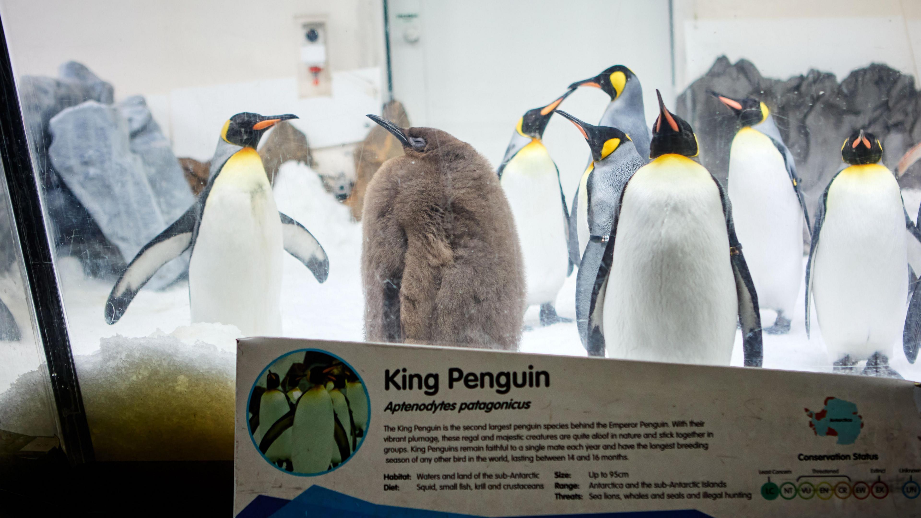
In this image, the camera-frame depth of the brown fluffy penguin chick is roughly 1.89 m.
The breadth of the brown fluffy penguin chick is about 0.47 m.
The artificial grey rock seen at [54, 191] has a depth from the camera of 2.16 m.
